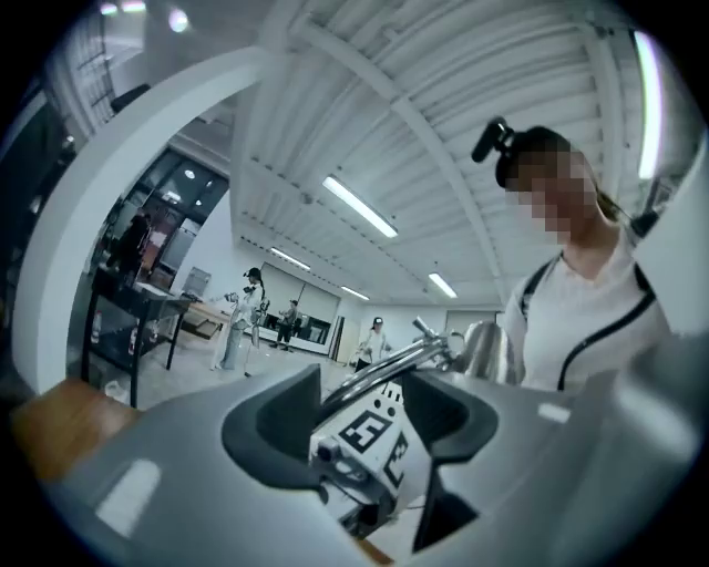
[INFO] the point at (309, 171) or the point at (448, 137) in front: point at (448, 137)
[INFO] deeper object, the point at (341, 240) vs the point at (471, 241): point at (341, 240)
[INFO] camera depth of the point at (486, 267) (cm): 262
[INFO] nearer item, the point at (252, 215) vs the point at (372, 157): point at (372, 157)
[INFO] 3D distance between the point at (486, 267) and the point at (471, 241) (cm): 83
[INFO] measured distance the point at (252, 215) to the point at (372, 157) (cm): 298
